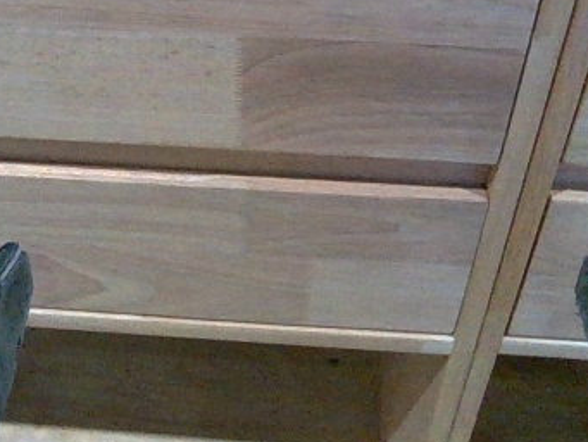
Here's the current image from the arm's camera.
Question for the scene: gripper goes 0.2 m ahead in its facing direction — is the drawer fronts seen at (104, 50) still beyond it?
yes
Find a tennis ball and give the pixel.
tennis ball not visible
